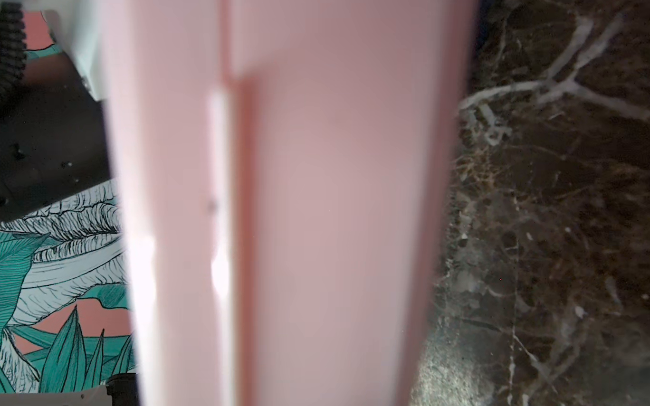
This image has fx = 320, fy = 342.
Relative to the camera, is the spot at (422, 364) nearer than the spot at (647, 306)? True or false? false
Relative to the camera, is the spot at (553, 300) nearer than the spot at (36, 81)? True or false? false
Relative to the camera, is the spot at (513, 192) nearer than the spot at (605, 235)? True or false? false
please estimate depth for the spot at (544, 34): 6.1 in
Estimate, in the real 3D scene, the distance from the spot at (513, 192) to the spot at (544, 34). 2.6 in
